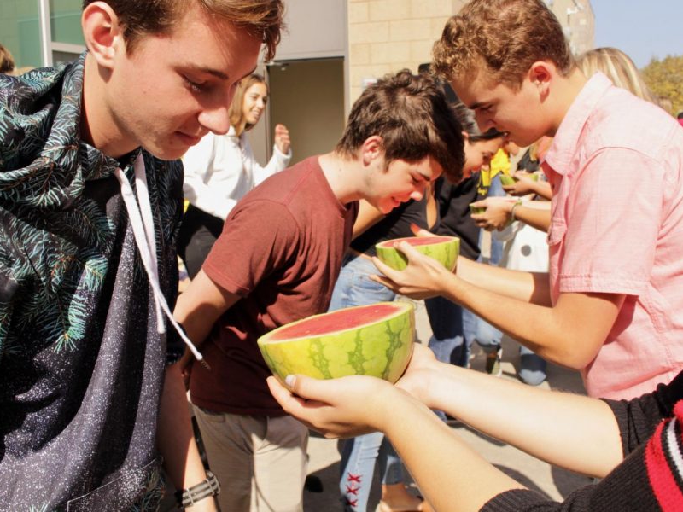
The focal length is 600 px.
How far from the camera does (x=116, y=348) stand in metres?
1.51

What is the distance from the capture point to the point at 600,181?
1.92m

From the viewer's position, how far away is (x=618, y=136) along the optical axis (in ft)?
6.38

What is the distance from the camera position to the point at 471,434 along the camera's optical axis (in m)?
5.03

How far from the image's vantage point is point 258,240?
2.22 m

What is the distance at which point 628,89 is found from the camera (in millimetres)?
3519

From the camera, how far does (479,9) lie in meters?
2.47

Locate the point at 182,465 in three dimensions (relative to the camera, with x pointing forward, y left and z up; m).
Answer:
(1.86, 0.49, -0.65)

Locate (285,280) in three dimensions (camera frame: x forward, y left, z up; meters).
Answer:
(2.40, 0.22, -0.10)

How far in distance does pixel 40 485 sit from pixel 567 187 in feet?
6.12

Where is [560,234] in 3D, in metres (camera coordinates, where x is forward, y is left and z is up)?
(2.21, -0.81, 0.08)

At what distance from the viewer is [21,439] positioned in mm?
1409

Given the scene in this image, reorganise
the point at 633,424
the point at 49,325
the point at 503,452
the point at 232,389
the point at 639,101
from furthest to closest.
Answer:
the point at 503,452 > the point at 232,389 > the point at 639,101 > the point at 633,424 > the point at 49,325

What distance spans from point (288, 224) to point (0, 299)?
117 centimetres

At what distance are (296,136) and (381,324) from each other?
15815 mm

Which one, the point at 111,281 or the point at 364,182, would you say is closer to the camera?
the point at 111,281

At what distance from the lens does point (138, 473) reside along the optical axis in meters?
1.61

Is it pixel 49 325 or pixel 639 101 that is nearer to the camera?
pixel 49 325

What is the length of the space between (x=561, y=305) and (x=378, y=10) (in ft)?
34.1

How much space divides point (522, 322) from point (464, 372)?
319 millimetres

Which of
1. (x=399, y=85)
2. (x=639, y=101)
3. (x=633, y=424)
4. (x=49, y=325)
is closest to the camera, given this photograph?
(x=49, y=325)

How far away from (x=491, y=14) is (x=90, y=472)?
7.07 ft
